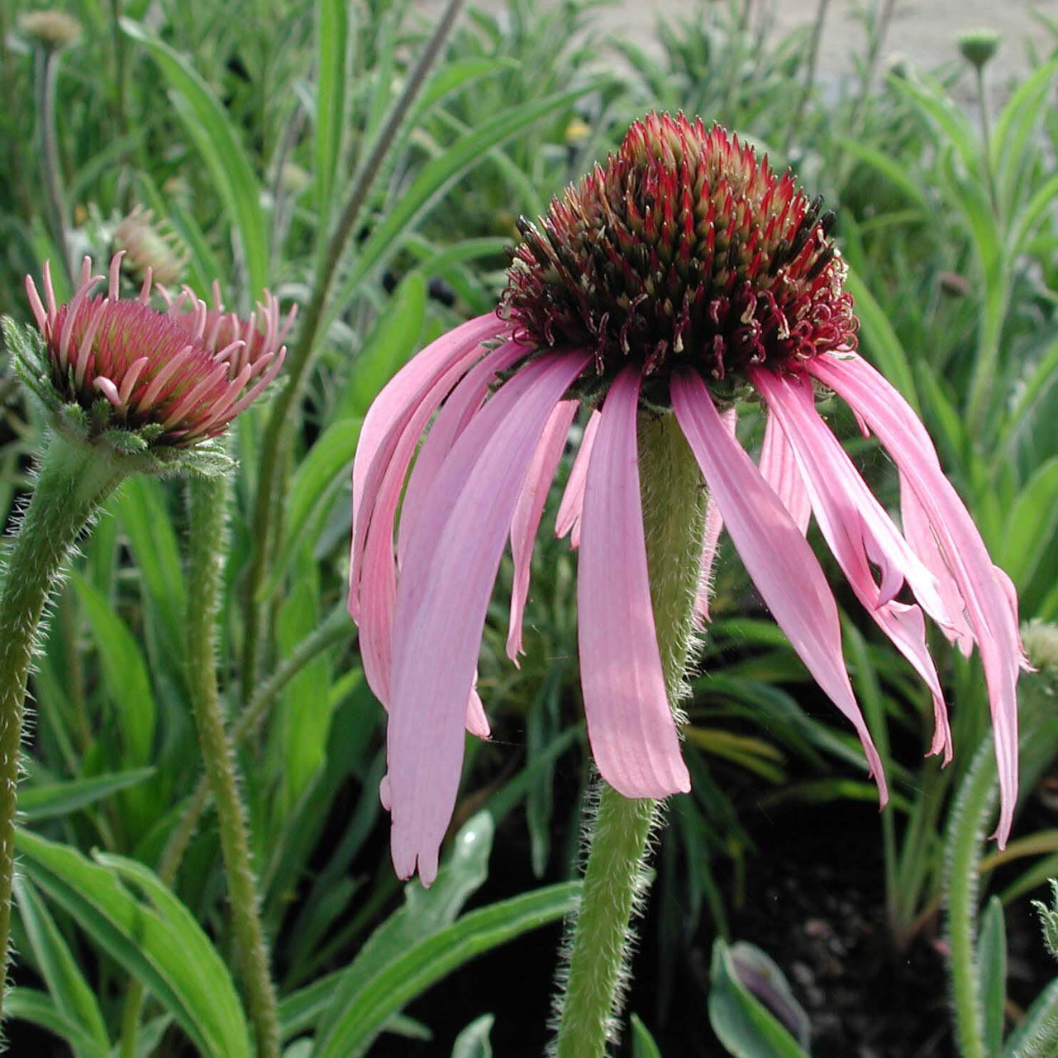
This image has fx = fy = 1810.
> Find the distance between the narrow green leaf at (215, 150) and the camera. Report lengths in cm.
30.4
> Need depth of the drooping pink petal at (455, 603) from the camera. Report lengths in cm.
15.7
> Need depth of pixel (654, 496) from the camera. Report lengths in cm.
17.4
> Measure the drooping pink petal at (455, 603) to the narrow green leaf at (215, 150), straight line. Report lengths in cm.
16.9
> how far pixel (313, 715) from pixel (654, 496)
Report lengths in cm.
11.3
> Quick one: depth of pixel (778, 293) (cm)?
18.2
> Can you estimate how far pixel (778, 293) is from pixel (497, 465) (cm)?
3.8
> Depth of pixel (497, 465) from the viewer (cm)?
16.3
